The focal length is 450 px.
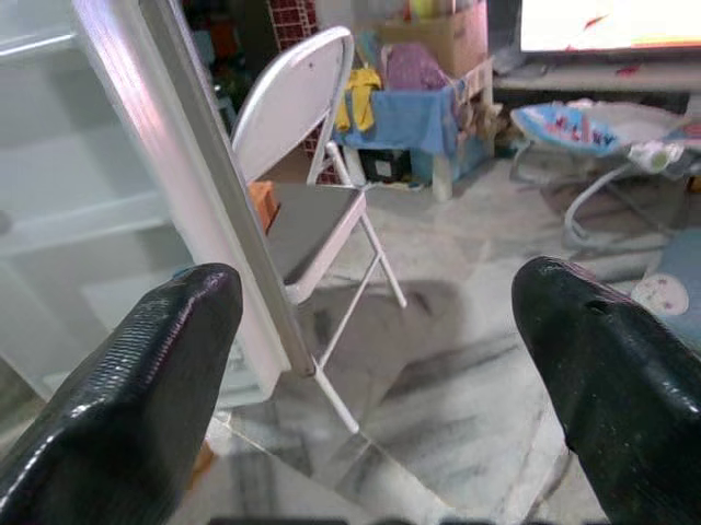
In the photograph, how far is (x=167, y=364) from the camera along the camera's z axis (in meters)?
0.064

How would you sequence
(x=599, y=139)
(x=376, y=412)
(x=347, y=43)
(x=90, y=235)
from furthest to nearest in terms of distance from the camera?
(x=599, y=139), (x=376, y=412), (x=347, y=43), (x=90, y=235)

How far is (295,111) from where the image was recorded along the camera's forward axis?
2.417 feet

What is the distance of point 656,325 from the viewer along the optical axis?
0.067m

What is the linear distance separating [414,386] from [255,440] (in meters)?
0.385

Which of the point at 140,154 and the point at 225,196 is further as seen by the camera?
the point at 225,196

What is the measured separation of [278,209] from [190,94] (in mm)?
491

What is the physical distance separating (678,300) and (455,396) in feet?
1.852

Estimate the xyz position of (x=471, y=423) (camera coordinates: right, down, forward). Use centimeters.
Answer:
(25.3, 34.8, 95.1)

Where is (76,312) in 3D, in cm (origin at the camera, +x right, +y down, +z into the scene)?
(-44.5, 8.2, 71.5)

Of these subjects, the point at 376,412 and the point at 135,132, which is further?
the point at 376,412

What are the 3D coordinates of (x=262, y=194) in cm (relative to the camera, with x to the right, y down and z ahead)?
(-19.2, -14.2, 94.6)

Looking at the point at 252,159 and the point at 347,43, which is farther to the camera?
the point at 347,43

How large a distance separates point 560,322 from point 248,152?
599 millimetres

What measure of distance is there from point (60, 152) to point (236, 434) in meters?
0.730

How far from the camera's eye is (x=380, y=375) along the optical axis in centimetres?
109.5

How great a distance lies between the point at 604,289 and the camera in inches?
3.06

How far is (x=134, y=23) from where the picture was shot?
0.440 meters

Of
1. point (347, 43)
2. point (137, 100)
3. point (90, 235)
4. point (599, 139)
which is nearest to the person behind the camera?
point (137, 100)

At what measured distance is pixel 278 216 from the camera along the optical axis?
0.976 meters

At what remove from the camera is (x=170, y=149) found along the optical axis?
49.5 cm

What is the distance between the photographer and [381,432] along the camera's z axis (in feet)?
3.189

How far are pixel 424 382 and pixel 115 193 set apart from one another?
2.533 feet
